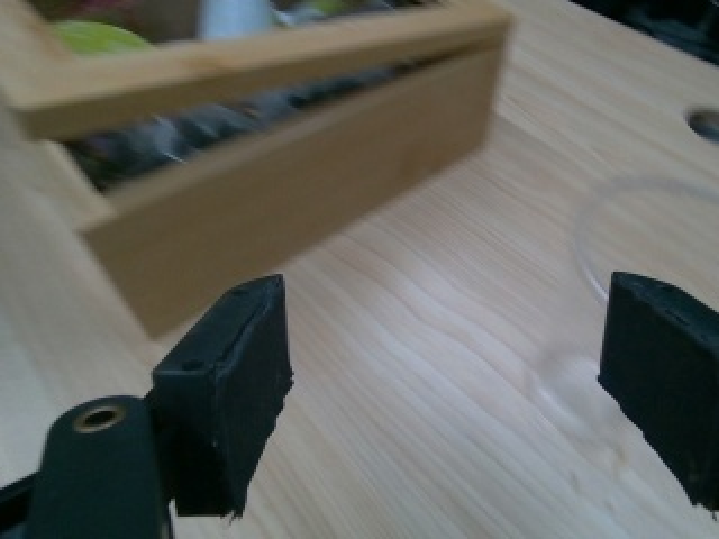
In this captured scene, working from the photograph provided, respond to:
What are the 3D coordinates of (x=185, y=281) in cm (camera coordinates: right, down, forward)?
(-7.5, 0.5, 22.0)

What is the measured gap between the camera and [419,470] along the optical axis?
0.626 feet

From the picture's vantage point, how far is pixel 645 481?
0.606 ft

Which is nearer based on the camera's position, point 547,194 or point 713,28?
point 547,194

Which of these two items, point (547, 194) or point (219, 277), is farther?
point (547, 194)

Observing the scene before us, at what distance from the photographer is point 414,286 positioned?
247mm

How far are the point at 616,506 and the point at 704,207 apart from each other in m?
0.20

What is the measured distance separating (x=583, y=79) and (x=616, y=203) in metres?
0.14

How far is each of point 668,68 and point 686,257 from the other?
0.722ft

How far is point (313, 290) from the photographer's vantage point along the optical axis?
0.25 meters

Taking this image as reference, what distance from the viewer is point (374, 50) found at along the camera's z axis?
20.7 centimetres

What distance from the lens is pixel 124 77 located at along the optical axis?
0.16 m

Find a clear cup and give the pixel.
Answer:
(699, 254)

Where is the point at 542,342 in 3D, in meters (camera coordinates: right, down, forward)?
(0.087, 0.035, 0.226)

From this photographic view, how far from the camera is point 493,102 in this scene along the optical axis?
0.29m

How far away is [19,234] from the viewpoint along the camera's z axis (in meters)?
0.27

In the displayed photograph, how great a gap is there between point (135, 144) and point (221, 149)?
45 mm

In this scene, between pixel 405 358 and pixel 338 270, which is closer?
pixel 405 358
